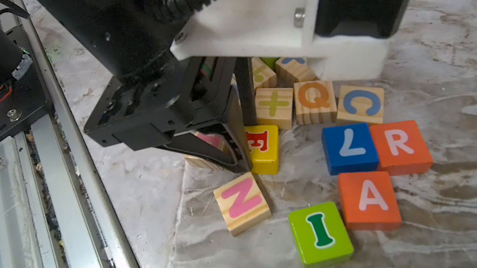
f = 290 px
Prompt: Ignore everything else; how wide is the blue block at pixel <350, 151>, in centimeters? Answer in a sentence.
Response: The real width of the blue block at pixel <350, 151> is roughly 3.2 cm.

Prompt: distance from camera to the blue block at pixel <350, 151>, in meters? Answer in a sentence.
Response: From where the picture was taken, the blue block at pixel <350, 151> is about 0.191 m away.

